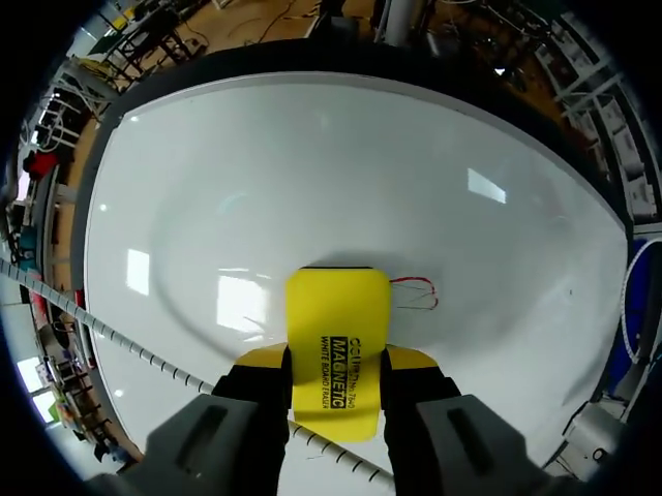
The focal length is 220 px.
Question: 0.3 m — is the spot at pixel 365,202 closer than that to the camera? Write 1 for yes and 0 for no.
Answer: 1

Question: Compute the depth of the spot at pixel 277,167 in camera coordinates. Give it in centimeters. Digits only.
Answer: 12.8

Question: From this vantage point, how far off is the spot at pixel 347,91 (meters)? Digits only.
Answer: 0.127

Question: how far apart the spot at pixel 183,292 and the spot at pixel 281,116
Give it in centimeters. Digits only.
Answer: 14.6

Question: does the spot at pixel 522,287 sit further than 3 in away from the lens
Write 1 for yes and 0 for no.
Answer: 1

